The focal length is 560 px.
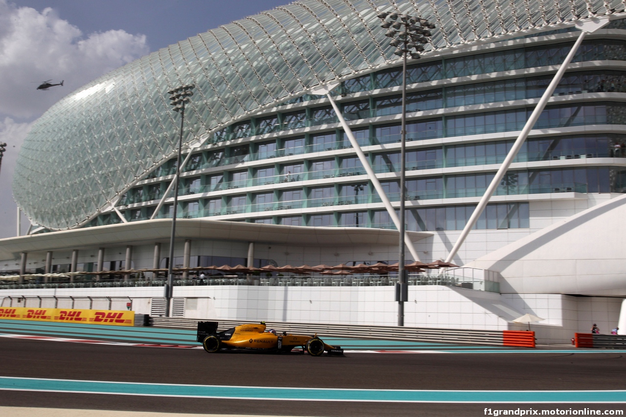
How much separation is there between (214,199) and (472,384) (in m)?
49.1

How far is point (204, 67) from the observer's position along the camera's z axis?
194ft

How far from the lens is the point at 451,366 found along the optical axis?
1466 centimetres

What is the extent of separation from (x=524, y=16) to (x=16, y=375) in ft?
144

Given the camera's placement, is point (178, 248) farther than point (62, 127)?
No

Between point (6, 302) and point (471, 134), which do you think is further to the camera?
point (6, 302)

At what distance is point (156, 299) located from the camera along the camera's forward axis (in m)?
49.0

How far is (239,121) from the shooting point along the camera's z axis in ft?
189

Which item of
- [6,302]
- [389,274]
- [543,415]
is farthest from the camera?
[6,302]

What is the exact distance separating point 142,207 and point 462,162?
118 feet

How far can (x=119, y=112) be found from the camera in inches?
2608

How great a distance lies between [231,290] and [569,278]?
23502mm

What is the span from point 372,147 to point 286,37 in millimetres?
14274

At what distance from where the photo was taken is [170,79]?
62125 millimetres

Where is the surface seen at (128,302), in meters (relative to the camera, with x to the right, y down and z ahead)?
(-16.74, 8.54, 51.34)

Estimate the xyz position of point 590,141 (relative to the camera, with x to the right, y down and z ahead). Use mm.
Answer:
(21331, -5187, 43406)

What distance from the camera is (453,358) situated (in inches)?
698

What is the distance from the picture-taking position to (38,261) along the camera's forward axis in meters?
71.4

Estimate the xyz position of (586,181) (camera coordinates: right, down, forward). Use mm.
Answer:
(20742, -2039, 42812)

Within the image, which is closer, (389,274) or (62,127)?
(389,274)

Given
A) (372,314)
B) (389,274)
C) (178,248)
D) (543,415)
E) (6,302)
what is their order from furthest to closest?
1. (6,302)
2. (178,248)
3. (389,274)
4. (372,314)
5. (543,415)

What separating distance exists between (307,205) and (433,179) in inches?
454

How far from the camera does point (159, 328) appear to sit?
36.5 m
